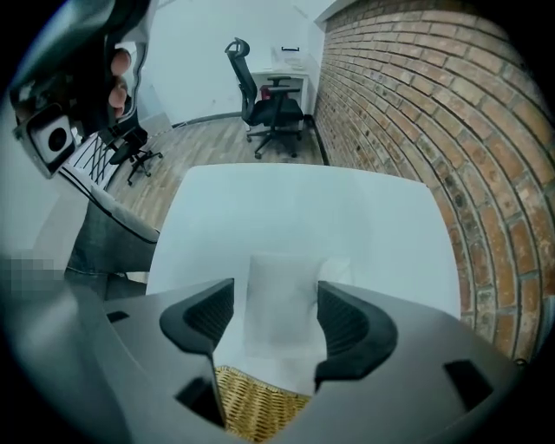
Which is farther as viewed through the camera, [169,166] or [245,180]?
[169,166]

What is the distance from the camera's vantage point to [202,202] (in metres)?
0.20

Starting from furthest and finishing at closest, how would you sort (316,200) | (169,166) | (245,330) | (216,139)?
1. (216,139)
2. (169,166)
3. (316,200)
4. (245,330)

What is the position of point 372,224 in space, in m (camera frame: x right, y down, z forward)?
(0.154, 0.009, 0.182)

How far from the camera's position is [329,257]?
0.16 m

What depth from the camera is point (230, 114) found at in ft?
5.83

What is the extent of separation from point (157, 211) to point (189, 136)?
1342 mm

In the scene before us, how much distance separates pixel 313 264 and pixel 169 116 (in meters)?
3.14

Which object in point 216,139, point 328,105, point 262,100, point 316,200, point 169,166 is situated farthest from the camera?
point 216,139

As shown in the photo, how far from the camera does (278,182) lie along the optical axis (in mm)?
217

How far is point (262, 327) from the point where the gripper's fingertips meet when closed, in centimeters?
7.9

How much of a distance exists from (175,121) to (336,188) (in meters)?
3.05

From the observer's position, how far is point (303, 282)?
0.500ft

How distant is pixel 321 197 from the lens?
0.667 feet

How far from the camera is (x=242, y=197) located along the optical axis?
0.676ft

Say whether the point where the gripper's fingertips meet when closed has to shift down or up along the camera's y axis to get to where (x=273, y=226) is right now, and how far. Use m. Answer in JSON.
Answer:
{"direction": "up", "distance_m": 0.042}

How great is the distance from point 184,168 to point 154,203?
517mm

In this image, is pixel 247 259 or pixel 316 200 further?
pixel 316 200

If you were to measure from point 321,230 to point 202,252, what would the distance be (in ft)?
0.56

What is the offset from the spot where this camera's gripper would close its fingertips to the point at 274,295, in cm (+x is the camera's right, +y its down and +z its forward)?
(0.6, 4.1, 4.1)

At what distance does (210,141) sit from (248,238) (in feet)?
6.24

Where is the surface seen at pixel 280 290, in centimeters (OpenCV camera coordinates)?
(0.6, 8.7, 14.9)

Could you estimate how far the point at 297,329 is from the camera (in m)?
0.13

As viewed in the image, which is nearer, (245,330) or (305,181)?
(245,330)

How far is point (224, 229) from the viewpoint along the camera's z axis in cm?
18.3

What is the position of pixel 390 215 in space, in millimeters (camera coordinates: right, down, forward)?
(203, -6, 188)

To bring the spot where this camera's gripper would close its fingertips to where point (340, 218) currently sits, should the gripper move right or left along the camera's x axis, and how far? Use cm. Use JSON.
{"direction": "right", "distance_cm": 10.5}
